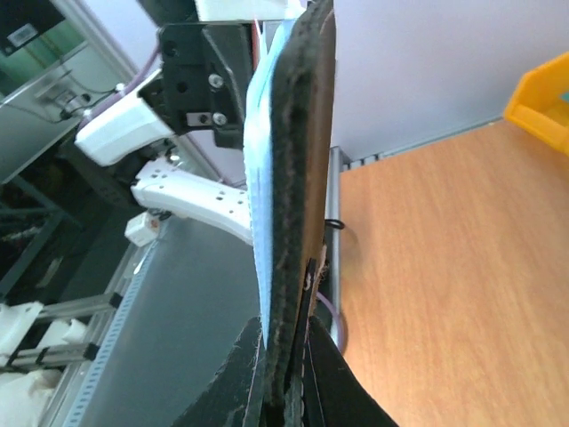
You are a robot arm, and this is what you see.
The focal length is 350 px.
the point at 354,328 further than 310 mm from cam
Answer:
yes
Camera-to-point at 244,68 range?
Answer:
about 159 mm
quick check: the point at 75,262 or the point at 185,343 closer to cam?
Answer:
the point at 185,343
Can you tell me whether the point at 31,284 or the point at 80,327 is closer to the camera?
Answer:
the point at 80,327
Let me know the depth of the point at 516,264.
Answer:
about 416 mm
